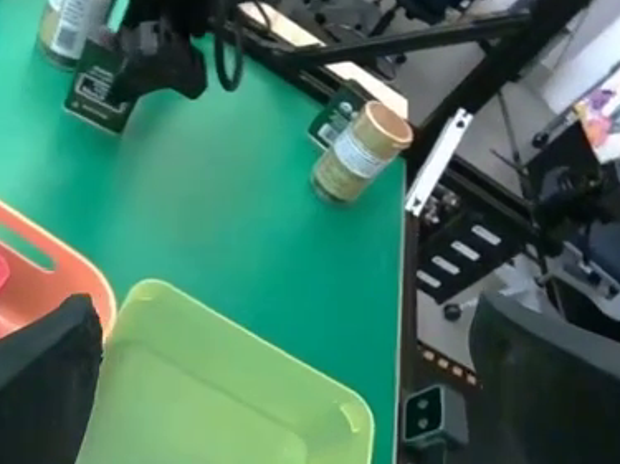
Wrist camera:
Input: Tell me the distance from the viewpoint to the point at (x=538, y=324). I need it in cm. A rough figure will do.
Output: 9 cm
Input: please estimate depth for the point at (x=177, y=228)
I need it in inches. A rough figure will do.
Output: 18 in
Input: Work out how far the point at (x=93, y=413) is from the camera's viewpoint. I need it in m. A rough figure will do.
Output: 0.32 m
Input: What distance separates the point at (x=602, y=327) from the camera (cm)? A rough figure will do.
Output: 242 cm
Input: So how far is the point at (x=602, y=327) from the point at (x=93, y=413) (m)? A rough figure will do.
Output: 2.51 m
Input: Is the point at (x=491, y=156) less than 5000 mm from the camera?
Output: yes
